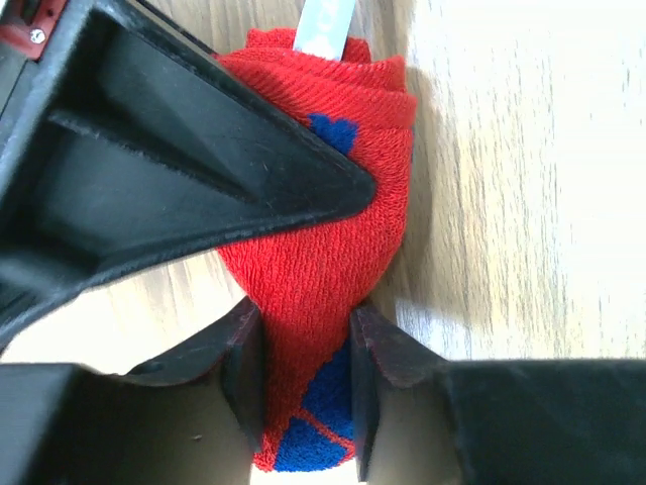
The distance between the lens and point 378,386 is 76 millimeters.
The z-distance from the camera to point 152,291 is 205 millimeters.
In camera coordinates, point 625,304 has a depth of 126 millimeters.
Point 152,291 lies at a distance from point 541,204 of about 181 millimeters.
From where the picture was taken, point 212,369 is about 82 millimeters away.
Going straight from point 625,304 to point 378,386 covers 100 millimeters.
Of point 160,185 and point 346,331, the one with the larger depth is point 346,331.
